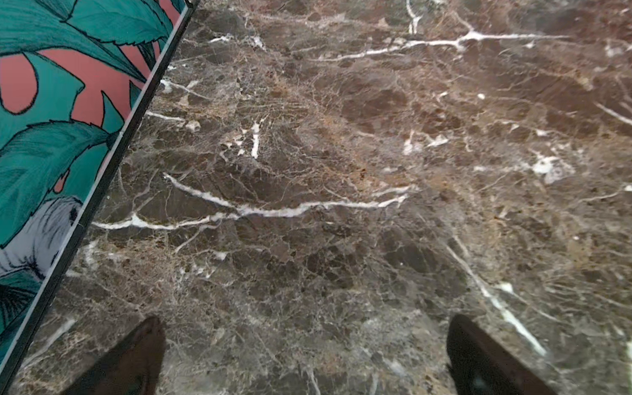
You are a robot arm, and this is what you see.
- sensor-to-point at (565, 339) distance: 8.4 inches
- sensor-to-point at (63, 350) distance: 8.7 inches
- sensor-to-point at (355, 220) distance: 9.8 inches
